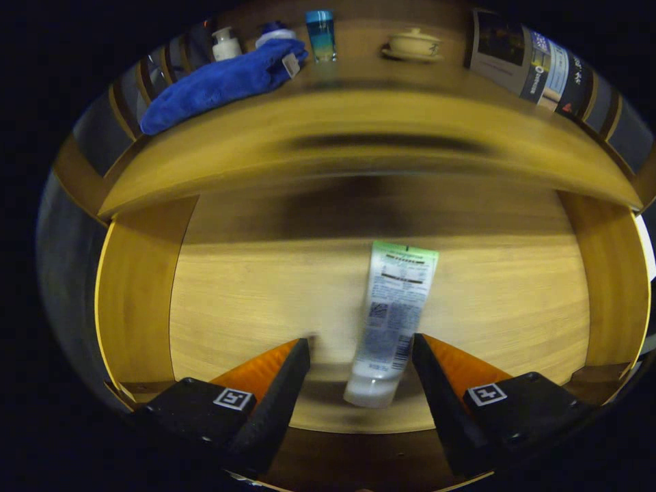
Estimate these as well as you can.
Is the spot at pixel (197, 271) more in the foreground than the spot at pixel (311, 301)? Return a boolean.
False
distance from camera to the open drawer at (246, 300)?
~20 cm.
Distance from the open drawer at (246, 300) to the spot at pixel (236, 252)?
~6 cm.
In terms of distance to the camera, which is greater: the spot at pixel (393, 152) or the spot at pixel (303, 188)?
The spot at pixel (303, 188).
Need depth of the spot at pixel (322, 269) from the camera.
~19 cm.
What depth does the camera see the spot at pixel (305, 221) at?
~21 cm.
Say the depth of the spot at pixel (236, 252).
~22 cm.
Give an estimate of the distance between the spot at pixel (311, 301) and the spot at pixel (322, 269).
~3 cm.
